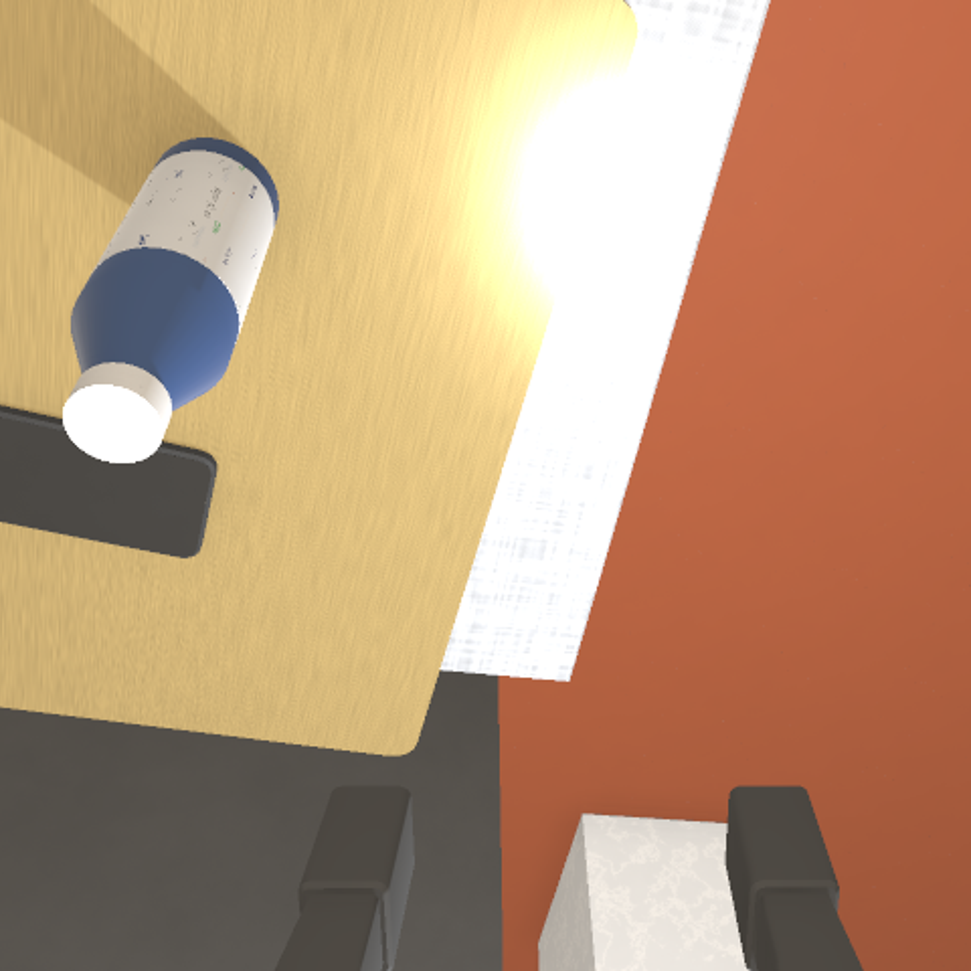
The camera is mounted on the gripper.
- Question for the scene: gripper goes 5.2 inches ahead in its facing direction — is the bottle still beyond it?
[a] Yes [b] No
- [a] Yes
- So how far away from us is the spot at pixel [73, 318] in this picture?
[a] 29.9 inches [b] 15.1 inches
- [b] 15.1 inches
- How far is it, along the gripper's heading, from the fingertips to the spot at pixel [73, 152]?
[a] 4.0 inches [b] 7.8 inches [c] 2.1 inches [d] 15.1 inches
- [d] 15.1 inches
- How far must the fingertips go to be at the spot at pixel [634, 47]?
[a] 26.2 inches [b] 15.7 inches
- [b] 15.7 inches
- left or right for the bottle
[a] left [b] right
- [a] left
- In the gripper frame, how far must I translate up or down so I'm aligned with the bottle, in inches?
- up: 0.6 inches
- Sideways, where's the spot at pixel [73, 318] compared to the fingertips?
[a] left: 6.7 inches [b] right: 6.7 inches
- [a] left: 6.7 inches
